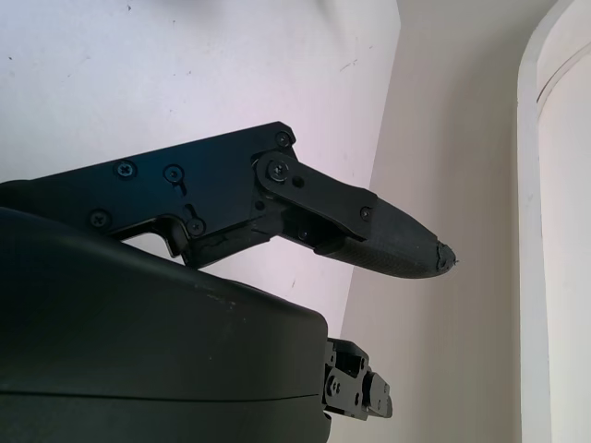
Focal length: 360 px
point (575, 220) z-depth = 61.4 cm
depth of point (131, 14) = 21.9 cm
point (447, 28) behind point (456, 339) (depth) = 22.5 cm
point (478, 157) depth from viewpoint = 64.9 cm
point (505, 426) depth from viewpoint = 48.1 cm
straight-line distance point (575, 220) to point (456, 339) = 30.5 cm
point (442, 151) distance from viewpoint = 66.8 cm
